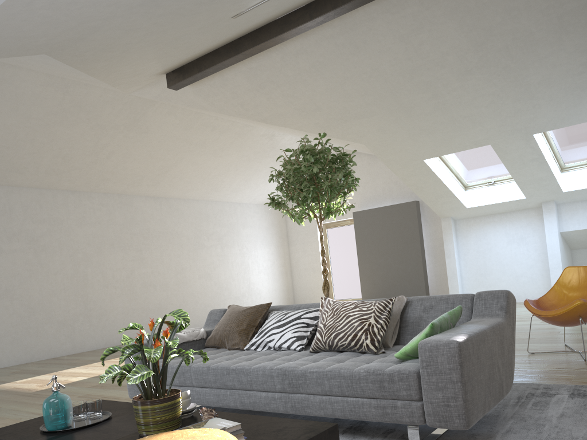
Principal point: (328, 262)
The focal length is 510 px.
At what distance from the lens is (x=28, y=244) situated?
8083 mm

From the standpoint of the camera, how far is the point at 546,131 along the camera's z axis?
22.6 ft

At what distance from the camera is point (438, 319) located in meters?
2.53

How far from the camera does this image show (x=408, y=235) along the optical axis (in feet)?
36.2

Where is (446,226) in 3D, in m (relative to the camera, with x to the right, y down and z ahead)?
(2.26, -0.70, 9.79)

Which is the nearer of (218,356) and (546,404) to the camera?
(546,404)

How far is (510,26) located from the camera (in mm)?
5258

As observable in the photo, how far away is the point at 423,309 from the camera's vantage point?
3155mm

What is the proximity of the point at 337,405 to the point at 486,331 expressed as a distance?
0.84 m

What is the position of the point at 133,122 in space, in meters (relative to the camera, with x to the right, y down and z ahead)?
(-2.97, -2.13, 7.74)

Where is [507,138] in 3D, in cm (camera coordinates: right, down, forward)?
(250, -173, 712)

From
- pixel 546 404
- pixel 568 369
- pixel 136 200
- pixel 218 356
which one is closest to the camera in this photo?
pixel 546 404

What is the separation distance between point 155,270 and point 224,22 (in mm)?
6181

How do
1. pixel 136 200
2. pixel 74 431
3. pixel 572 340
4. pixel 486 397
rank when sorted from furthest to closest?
pixel 136 200, pixel 572 340, pixel 486 397, pixel 74 431

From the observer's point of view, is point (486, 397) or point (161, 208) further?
point (161, 208)

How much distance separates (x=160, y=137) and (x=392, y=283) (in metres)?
5.70

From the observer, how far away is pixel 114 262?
926 cm

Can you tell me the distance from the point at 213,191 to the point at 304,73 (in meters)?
5.20

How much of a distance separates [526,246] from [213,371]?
742cm

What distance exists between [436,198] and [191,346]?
6238 millimetres

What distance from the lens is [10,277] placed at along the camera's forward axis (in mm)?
7821

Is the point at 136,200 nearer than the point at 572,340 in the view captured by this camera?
No

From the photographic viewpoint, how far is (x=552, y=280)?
28.7 ft
